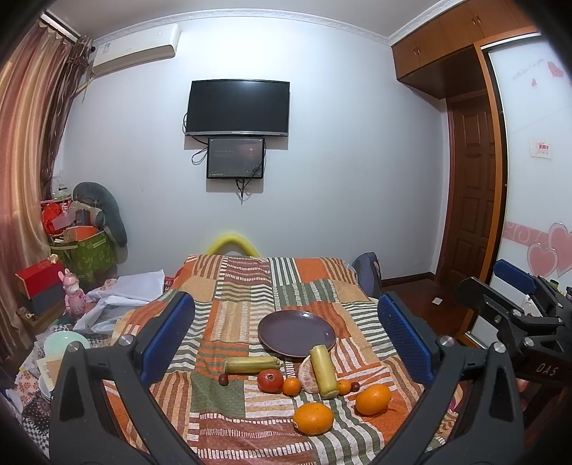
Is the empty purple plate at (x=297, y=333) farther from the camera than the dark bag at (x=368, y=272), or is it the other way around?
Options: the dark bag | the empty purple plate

the dark bag

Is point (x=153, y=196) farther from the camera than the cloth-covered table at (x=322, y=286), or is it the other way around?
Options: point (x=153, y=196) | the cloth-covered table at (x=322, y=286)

point (x=153, y=196)

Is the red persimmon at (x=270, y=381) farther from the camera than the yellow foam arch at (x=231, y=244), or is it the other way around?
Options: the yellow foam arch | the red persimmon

the yellow foam arch

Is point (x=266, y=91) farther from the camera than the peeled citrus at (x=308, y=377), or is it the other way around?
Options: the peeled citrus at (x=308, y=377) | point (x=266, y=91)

point (x=266, y=91)

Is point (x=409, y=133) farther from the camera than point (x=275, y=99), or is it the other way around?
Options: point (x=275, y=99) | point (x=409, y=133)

point (x=409, y=133)

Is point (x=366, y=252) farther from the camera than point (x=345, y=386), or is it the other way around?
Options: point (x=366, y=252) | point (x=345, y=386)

point (x=366, y=252)

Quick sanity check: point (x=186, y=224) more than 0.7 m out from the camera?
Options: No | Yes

Yes

